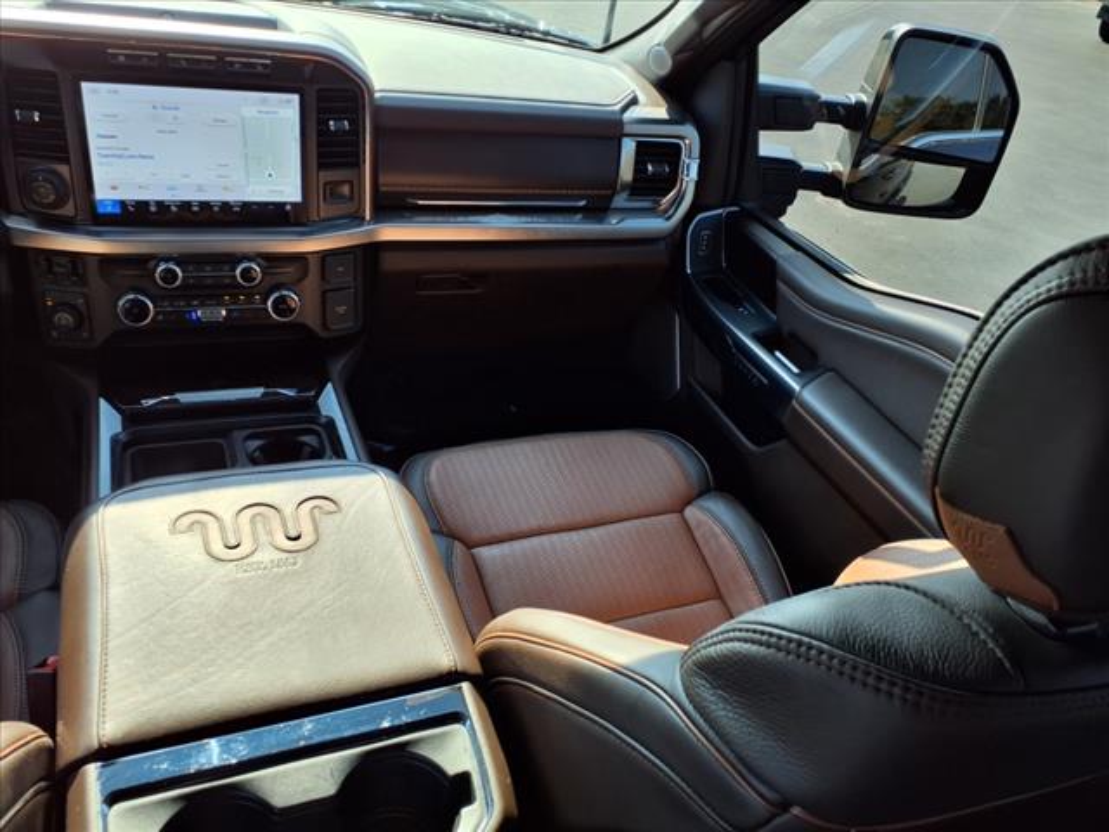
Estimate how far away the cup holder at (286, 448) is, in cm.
122.5
